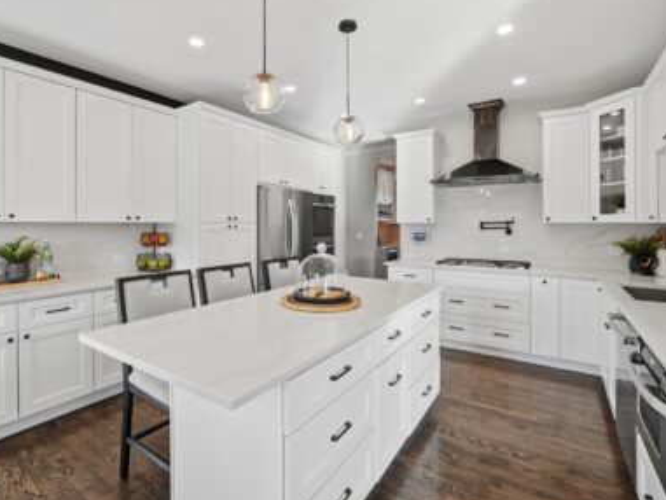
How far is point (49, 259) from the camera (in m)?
2.605
